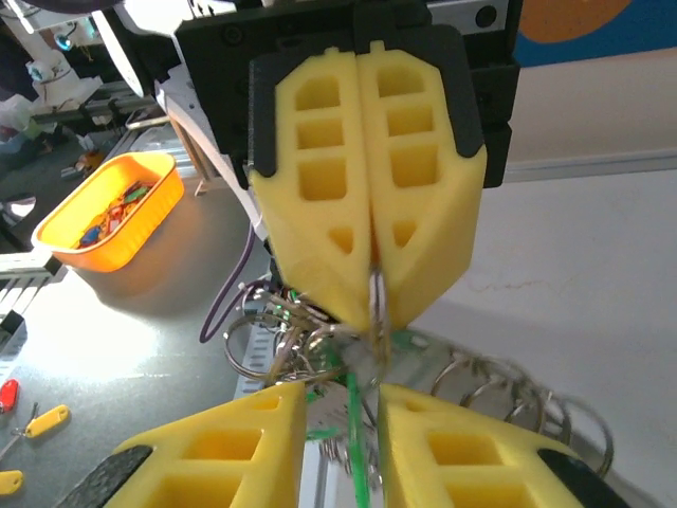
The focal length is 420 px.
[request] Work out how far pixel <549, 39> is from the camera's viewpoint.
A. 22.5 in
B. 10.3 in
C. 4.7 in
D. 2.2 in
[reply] A.
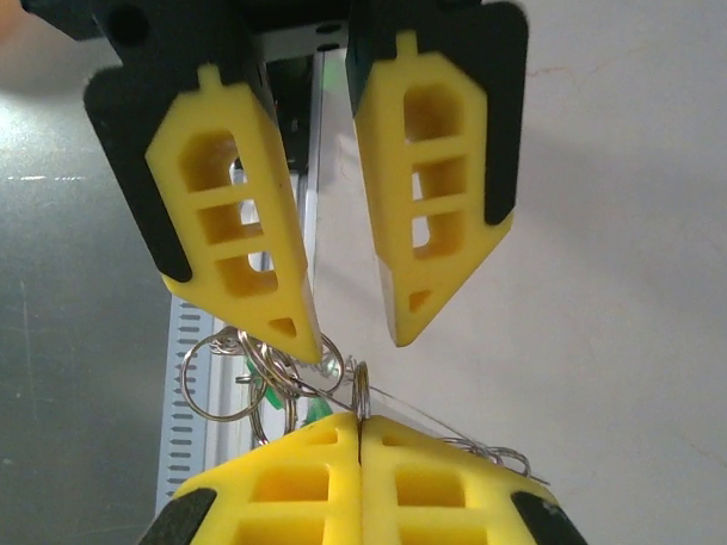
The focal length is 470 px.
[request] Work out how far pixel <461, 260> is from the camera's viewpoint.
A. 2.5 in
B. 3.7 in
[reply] B.
